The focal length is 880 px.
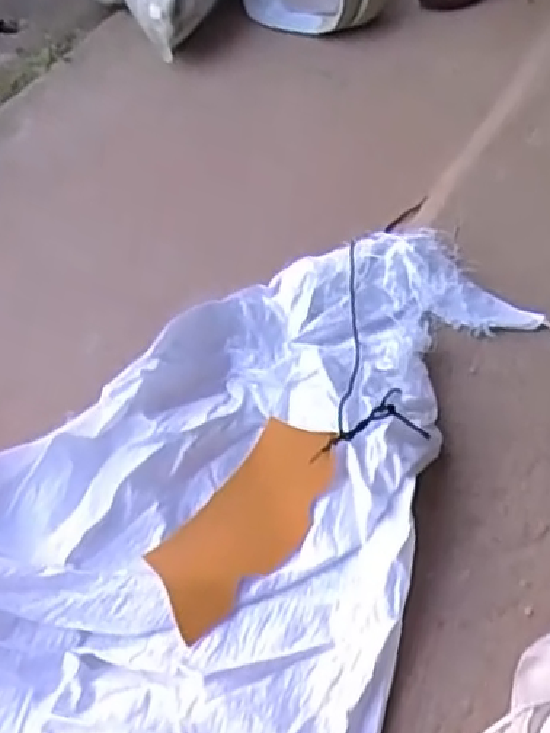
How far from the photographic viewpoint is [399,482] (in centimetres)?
85.0

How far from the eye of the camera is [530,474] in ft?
3.016

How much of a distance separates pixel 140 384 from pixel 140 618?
0.250m

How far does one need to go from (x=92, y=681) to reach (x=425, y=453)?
0.387m

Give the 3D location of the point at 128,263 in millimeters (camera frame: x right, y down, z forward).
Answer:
(-203, -143, 1248)

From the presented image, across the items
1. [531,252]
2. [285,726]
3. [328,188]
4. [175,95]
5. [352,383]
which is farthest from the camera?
[175,95]

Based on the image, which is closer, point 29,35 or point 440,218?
point 440,218

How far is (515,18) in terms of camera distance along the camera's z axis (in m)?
1.554

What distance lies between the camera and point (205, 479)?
95.3cm

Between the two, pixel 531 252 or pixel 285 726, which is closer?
pixel 285 726

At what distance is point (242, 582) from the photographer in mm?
854

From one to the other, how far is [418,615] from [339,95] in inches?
36.73

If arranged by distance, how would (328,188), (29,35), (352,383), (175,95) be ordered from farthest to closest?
(29,35) → (175,95) → (328,188) → (352,383)

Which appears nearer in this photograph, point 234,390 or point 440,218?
point 234,390

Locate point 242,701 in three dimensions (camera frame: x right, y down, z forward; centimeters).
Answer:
(-2.8, 28.8, 75.7)

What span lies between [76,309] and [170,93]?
49.2 cm

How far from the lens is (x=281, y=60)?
60.94 inches

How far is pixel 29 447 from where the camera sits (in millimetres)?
995

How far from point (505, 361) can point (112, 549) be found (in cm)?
48.7

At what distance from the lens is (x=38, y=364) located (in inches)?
45.33

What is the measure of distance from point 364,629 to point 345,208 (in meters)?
0.682

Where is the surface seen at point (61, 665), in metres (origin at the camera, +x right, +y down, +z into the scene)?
(-0.201, 0.283, 0.843)

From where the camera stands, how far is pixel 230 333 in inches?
42.46
